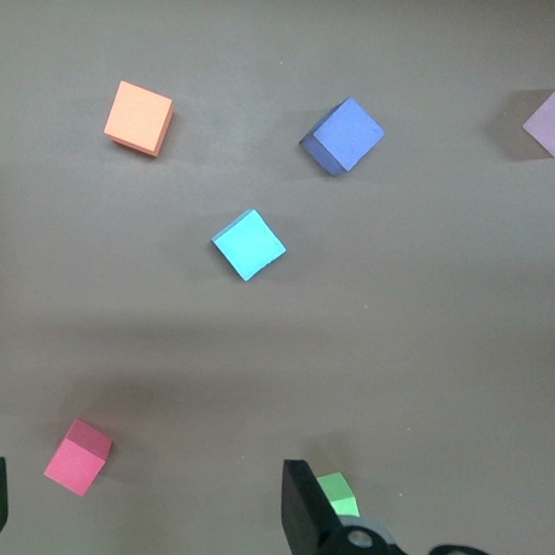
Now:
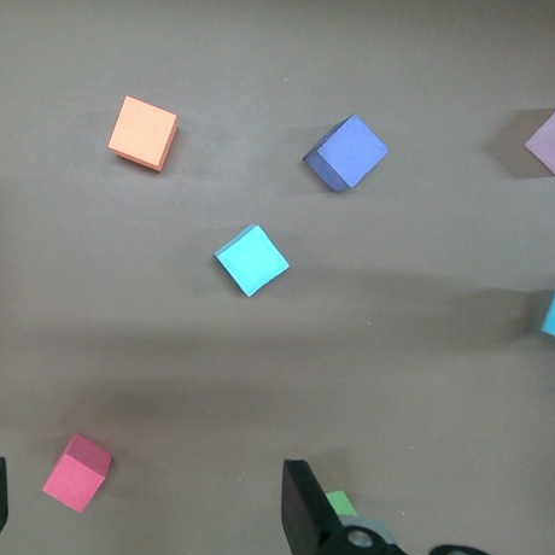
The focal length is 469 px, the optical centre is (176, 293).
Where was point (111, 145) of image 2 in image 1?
[107, 131]
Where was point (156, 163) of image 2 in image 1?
[152, 149]
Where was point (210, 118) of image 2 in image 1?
[206, 103]
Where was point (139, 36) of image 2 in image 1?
[133, 20]
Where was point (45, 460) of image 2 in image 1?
[46, 445]
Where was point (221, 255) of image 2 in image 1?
[218, 240]
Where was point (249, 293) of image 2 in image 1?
[246, 278]
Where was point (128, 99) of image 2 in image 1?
[123, 84]
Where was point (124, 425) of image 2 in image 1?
[124, 410]
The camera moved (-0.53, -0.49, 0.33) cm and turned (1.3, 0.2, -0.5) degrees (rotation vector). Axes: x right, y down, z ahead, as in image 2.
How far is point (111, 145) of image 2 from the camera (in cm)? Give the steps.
Same point in image 1: (107, 131)
Lens distortion: small
With the camera's turn undone = (107, 131) rotated by (-1.3, -0.2, 0.5) degrees = (107, 142)
Shift in x = 107 - 111 = -4 px, too small to triangulate
Depth by eye ≈ 51.7 cm
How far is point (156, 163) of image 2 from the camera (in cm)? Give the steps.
Same point in image 1: (152, 149)
Lens distortion: small
With the camera's turn undone = (152, 149) rotated by (-1.3, -0.2, 0.5) degrees = (152, 160)
Shift in x = 152 - 156 = -4 px, too small to triangulate
Depth by eye ≈ 52.0 cm
